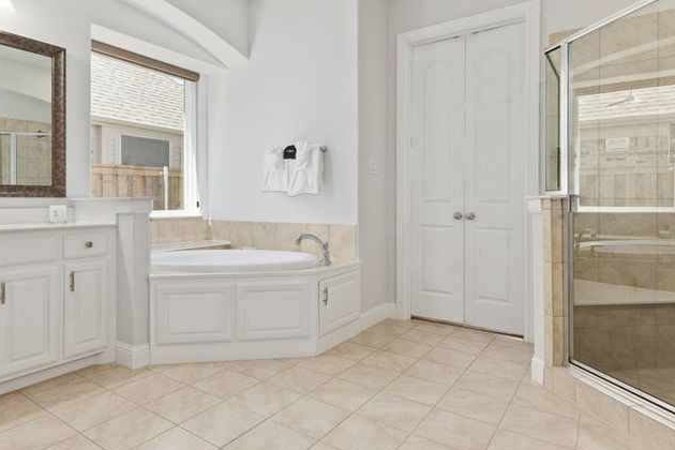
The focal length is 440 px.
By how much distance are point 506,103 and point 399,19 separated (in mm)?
1173

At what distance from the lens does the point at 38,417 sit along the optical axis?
2010 mm

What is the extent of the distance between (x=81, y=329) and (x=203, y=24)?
2.48m

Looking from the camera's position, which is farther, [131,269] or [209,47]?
[209,47]

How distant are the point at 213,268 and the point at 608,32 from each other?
8.47 feet

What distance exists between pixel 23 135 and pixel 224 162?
5.96 ft

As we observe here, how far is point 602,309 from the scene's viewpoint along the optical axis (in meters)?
2.48

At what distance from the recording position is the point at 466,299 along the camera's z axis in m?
3.65

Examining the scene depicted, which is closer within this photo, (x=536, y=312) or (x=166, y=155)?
(x=536, y=312)

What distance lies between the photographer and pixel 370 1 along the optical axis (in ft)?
11.6

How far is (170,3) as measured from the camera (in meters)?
3.19

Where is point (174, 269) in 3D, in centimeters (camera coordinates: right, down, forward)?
(-108, 29, 284)

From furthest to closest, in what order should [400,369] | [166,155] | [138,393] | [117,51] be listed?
[166,155], [117,51], [400,369], [138,393]

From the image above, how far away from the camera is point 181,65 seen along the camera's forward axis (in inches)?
155

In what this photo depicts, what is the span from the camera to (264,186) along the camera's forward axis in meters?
3.80

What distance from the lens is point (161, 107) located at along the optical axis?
394 centimetres

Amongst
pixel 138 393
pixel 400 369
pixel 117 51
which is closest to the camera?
pixel 138 393

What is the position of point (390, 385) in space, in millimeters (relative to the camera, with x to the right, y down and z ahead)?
(280, 873, 2517)

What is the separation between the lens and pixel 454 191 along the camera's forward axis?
3.64 metres

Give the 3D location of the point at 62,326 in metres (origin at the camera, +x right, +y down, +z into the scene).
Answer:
(-1.55, 0.57, 2.40)

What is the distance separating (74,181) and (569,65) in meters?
3.13

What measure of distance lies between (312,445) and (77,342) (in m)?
1.53

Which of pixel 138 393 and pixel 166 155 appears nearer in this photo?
pixel 138 393
